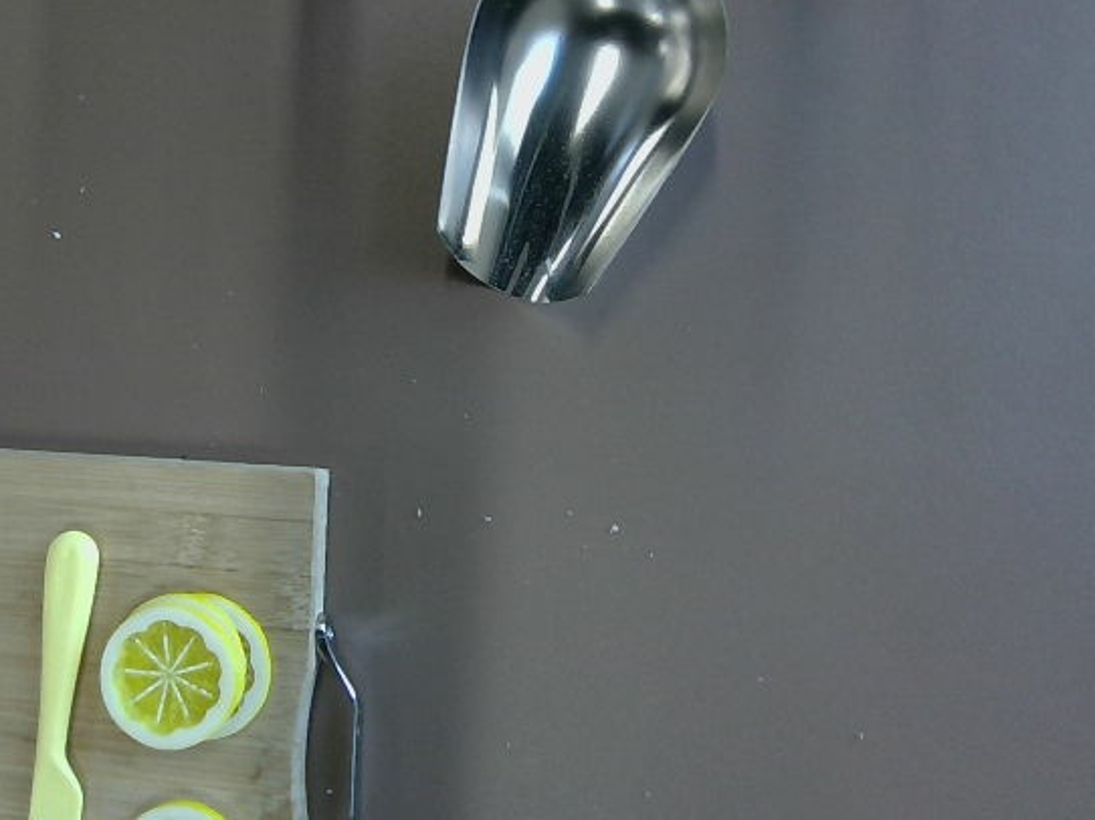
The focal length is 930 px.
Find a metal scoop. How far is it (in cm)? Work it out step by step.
Location: (594, 61)
Edges: (470, 42), (712, 99)
Size in the image = √((712 - 470)² + (99 - 42)²) = 249 px
Real size ≈ 9.5 cm
Depth = focal length × real size / size in the image = 930 × 9.5 / 249 = 35.5 cm
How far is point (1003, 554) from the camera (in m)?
0.362
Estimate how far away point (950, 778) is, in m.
0.360
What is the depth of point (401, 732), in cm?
39.1
